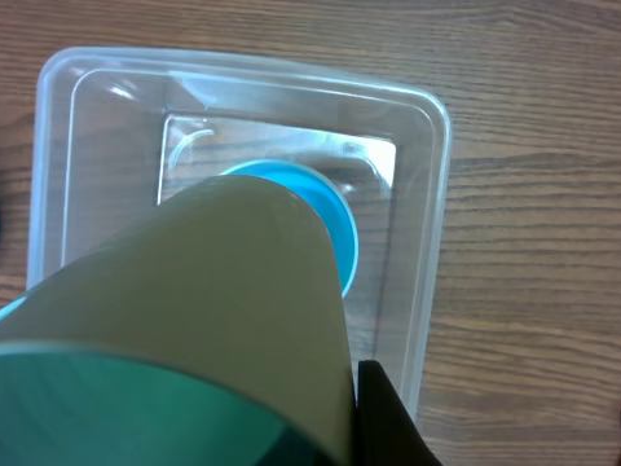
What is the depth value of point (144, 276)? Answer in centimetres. 7.0 cm.
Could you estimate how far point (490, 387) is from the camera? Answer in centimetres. 28.8 cm.
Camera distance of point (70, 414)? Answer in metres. 0.095 m.
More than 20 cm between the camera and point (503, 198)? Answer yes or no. Yes.
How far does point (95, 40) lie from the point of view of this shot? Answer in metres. 0.288 m.
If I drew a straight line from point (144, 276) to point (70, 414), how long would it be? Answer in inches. 1.9 in.
